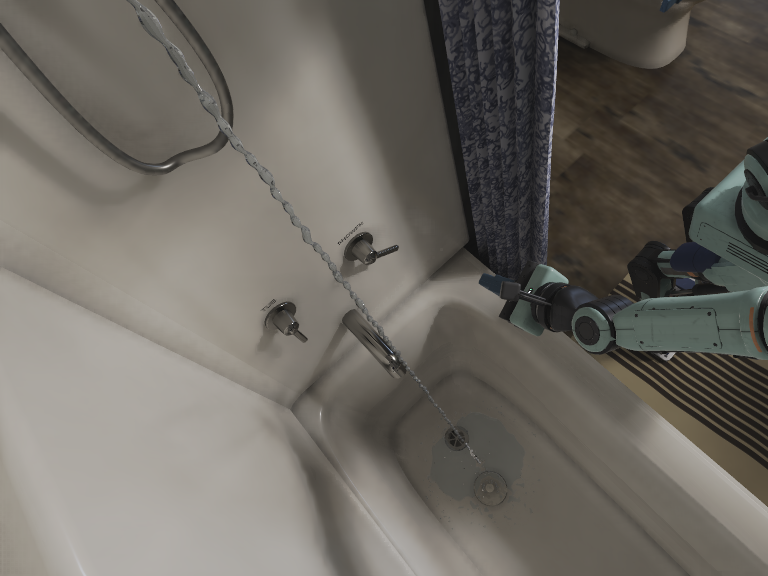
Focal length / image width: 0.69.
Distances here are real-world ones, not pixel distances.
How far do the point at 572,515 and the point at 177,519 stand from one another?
120.5 cm

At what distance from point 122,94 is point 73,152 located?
0.264 ft

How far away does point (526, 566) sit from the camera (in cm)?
138.4

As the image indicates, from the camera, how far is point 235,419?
86.9cm

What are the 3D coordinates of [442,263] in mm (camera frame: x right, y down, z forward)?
(148, -62, 1351)

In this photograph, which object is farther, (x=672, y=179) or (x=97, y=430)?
(x=672, y=179)

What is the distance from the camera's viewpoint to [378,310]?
50.67 inches

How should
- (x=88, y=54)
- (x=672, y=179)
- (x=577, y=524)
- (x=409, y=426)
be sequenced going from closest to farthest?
(x=88, y=54)
(x=577, y=524)
(x=409, y=426)
(x=672, y=179)

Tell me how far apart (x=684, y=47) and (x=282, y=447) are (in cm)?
203.0

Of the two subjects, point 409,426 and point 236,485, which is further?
point 409,426

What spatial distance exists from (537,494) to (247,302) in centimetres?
98.6

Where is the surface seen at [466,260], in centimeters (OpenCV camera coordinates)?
(20.8, -6.9, 134.9)

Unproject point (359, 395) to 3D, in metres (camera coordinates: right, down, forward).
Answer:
(-0.064, 0.281, 1.398)

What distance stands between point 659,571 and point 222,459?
3.870 ft

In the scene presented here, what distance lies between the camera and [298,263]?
37.48 inches

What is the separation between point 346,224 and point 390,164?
0.435 ft

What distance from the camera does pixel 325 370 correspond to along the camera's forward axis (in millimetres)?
1312

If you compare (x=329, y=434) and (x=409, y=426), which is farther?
(x=409, y=426)

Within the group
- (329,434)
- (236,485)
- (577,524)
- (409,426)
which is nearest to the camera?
(236,485)

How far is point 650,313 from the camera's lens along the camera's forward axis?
23.47 inches

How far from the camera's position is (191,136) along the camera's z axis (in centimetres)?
64.3

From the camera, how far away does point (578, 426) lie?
1.28 metres

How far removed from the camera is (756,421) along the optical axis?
1.46 m
